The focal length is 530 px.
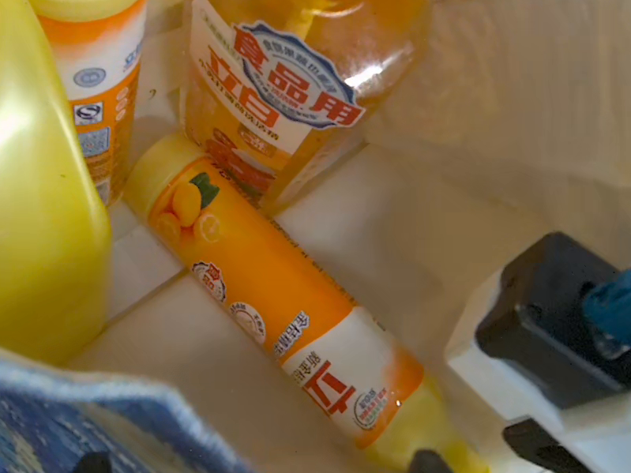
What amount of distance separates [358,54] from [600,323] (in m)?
0.116

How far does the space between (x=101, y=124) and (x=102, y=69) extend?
3.8 cm

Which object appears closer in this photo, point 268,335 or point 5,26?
point 5,26

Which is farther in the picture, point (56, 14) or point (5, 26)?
point (56, 14)

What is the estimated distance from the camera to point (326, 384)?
0.900 feet

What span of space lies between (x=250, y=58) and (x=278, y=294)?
11.7cm

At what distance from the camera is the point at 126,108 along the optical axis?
20.6 centimetres

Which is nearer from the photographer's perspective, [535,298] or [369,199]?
[535,298]

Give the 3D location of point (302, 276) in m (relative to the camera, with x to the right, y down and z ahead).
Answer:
(-0.008, 0.019, 0.281)

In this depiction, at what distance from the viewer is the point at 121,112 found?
20.5 cm

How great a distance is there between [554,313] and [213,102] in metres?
0.171

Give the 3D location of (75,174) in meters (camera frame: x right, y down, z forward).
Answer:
(-0.068, -0.017, 0.143)

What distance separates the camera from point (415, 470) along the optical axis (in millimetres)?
97

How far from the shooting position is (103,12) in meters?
0.144

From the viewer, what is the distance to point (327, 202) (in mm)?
373

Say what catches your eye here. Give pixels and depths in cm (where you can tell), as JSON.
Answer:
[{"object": "amber pump bottle", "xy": [294, 51], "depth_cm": 19.9}, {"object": "shopping bag", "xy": [31, 447]}]

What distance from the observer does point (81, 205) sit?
14.9 cm

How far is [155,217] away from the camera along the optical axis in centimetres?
29.6
